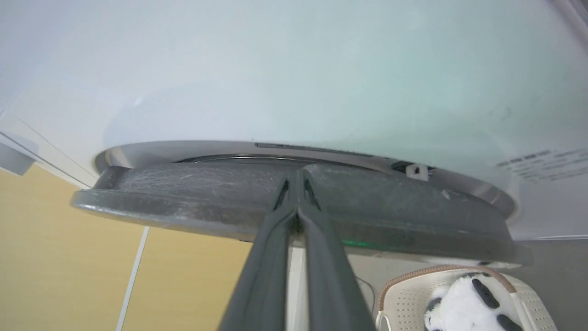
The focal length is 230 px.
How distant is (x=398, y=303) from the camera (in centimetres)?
52.6

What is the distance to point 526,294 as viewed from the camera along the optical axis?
0.318 m

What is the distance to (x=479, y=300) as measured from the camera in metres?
0.380

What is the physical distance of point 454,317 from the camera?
0.415 meters
